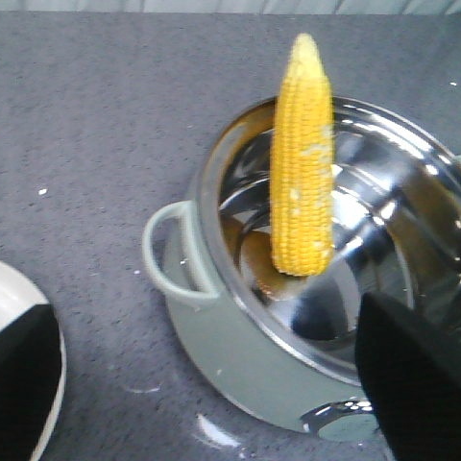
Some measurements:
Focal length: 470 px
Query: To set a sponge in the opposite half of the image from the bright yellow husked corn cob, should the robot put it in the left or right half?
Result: left
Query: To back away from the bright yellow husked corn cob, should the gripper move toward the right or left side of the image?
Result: left
